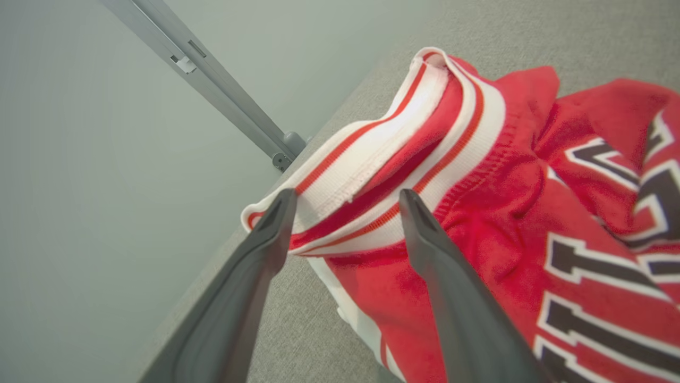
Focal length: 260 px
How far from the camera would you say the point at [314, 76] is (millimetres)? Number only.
646
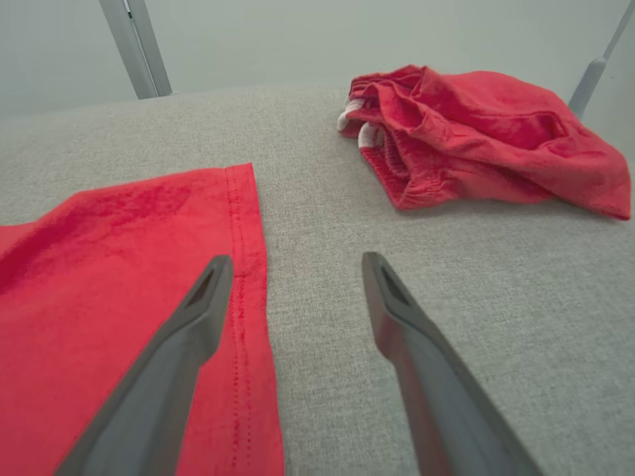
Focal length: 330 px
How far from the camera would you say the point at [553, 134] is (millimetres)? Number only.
196
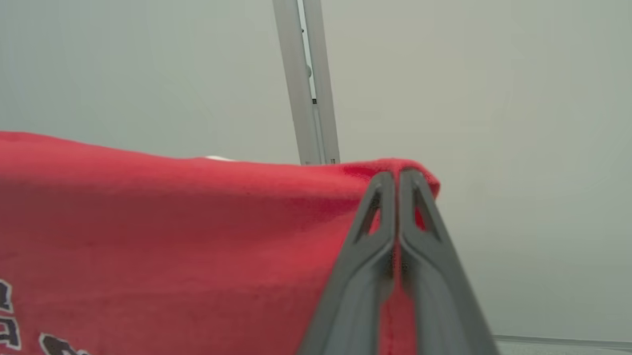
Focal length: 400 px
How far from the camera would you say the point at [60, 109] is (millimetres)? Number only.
851
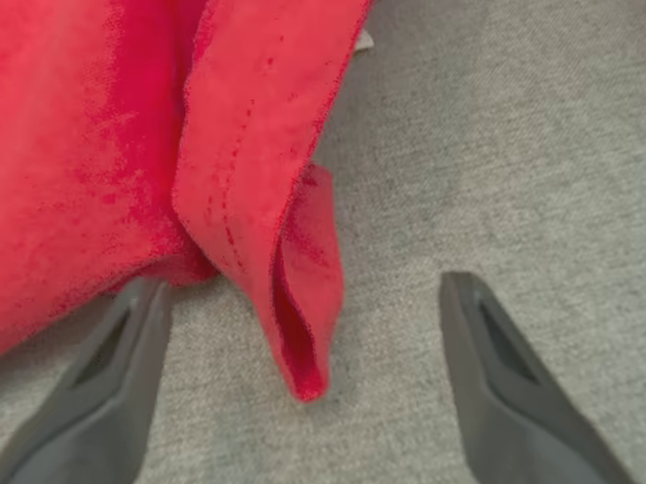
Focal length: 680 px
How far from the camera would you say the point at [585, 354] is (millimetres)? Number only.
124
